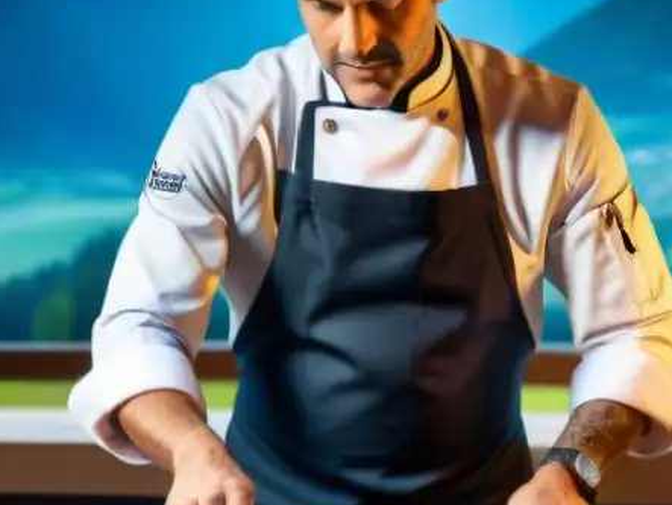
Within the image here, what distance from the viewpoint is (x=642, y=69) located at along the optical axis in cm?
622

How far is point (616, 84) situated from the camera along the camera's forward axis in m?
6.22

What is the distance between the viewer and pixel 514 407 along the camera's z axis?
121 inches

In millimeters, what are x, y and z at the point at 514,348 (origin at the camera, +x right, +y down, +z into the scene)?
(320, 170, 2990)

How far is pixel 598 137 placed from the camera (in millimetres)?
2966

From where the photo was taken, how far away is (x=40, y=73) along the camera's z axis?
20.6ft

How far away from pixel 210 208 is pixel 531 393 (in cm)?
323

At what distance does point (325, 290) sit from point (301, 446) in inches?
11.4

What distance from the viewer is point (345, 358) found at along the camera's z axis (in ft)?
9.52

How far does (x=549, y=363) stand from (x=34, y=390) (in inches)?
74.8

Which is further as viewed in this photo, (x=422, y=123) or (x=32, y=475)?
(x=32, y=475)

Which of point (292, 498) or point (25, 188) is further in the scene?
point (25, 188)

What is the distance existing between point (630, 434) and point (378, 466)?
0.46 metres

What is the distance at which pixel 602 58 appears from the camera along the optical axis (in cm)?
622

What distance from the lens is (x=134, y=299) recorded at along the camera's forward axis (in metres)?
2.77

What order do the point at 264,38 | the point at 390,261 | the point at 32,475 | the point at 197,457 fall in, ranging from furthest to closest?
1. the point at 264,38
2. the point at 32,475
3. the point at 390,261
4. the point at 197,457

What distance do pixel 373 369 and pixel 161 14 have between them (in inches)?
143

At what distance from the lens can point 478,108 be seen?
297 centimetres

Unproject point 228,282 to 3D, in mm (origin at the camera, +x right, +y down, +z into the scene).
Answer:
(-195, 54, 3035)

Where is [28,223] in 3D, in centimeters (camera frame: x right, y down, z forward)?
(-116, -11, 631)

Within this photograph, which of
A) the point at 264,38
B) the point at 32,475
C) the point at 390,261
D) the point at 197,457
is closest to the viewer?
the point at 197,457

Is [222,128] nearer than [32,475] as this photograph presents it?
Yes

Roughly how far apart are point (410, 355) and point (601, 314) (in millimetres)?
334
